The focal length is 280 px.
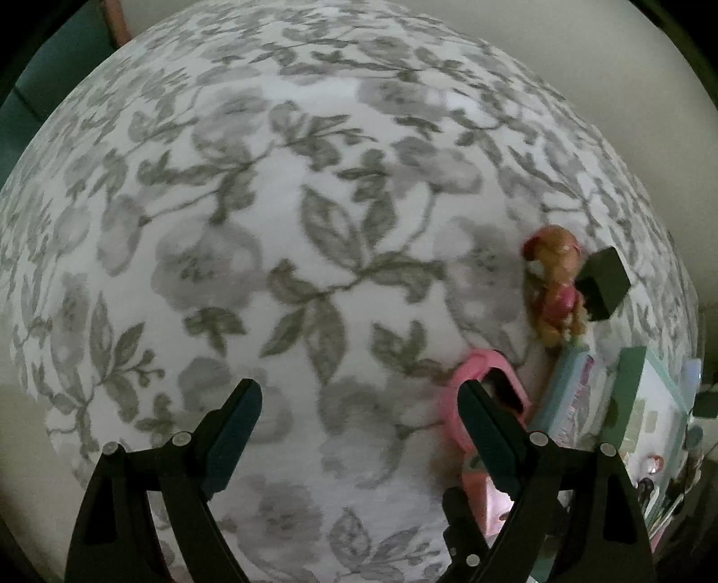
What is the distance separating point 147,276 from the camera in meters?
0.126

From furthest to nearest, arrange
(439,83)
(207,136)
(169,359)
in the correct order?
(439,83)
(207,136)
(169,359)

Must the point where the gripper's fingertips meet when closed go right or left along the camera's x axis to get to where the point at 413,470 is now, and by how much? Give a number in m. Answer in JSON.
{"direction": "right", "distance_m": 0.030}

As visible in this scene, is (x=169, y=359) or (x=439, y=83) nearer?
(x=169, y=359)

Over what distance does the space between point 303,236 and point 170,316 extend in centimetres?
8.6

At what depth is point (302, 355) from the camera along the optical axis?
0.132 metres

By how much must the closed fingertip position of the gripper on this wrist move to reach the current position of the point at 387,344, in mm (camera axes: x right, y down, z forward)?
(15, -17, 7)

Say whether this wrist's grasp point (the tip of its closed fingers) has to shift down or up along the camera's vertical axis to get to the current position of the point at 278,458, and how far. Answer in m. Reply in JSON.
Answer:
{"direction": "down", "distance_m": 0.042}

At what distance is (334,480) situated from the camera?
0.405 ft

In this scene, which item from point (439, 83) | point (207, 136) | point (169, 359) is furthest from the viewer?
point (439, 83)

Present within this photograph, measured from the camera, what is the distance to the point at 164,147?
0.456 ft

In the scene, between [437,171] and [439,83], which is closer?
[437,171]

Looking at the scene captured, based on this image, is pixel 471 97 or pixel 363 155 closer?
pixel 363 155

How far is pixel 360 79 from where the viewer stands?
159 millimetres

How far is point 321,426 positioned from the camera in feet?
0.418

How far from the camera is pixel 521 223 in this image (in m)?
0.162

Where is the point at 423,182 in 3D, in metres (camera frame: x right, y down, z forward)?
(0.041, -0.078, 0.156)

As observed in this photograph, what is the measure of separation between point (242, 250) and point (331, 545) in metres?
0.175

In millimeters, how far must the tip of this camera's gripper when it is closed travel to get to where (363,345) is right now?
18

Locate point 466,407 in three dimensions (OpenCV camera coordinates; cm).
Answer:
(4.3, 3.9, 9.9)

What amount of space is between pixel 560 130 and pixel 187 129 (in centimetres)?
36.4

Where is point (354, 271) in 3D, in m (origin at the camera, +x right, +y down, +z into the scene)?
(-0.002, -0.019, 0.141)

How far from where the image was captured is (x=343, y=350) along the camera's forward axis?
0.442ft

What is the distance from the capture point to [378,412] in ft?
0.433

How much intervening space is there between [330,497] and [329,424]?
43 mm

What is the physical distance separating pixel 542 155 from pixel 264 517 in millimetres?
341

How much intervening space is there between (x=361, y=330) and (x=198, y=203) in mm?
122
